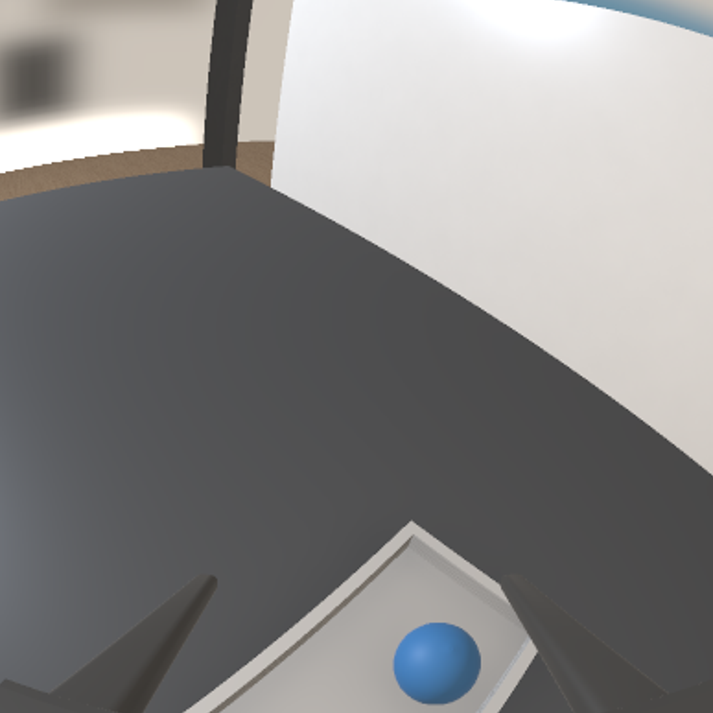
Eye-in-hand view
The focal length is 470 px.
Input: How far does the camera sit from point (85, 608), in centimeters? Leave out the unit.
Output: 20.2
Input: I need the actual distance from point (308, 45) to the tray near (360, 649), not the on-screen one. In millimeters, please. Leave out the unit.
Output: 1047
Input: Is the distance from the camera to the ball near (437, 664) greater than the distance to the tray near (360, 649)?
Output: Nope.
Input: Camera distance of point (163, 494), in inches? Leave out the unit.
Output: 10.9
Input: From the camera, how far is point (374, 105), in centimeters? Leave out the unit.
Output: 77.5
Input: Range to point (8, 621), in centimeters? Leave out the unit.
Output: 18.0
